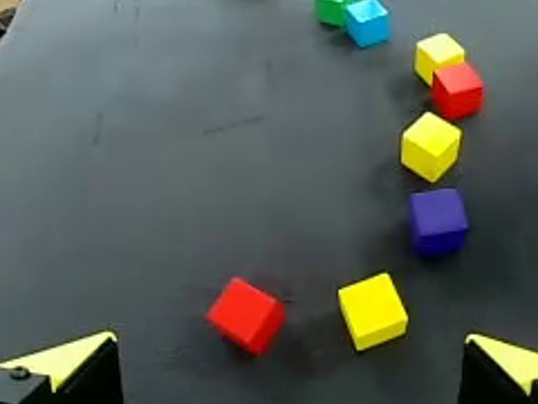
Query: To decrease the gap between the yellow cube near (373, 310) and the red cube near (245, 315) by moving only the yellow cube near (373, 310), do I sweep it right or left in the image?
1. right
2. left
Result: 2
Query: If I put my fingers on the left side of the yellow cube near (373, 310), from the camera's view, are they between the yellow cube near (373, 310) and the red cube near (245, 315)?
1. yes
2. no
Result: 1
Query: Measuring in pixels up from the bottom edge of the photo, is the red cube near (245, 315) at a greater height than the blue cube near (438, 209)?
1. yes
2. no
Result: 2
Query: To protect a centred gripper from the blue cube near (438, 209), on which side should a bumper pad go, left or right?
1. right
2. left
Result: 1
